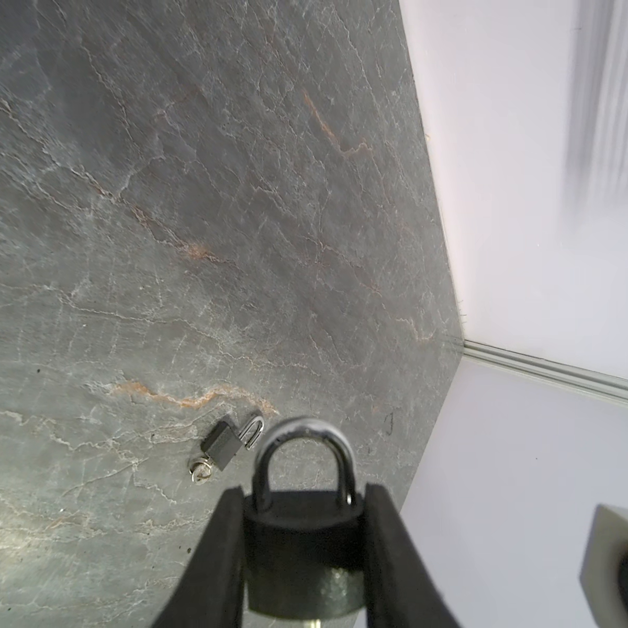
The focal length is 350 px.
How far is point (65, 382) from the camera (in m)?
0.212
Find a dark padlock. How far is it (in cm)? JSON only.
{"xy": [302, 526], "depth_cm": 7.9}
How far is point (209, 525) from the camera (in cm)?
7.9
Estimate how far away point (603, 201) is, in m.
0.482
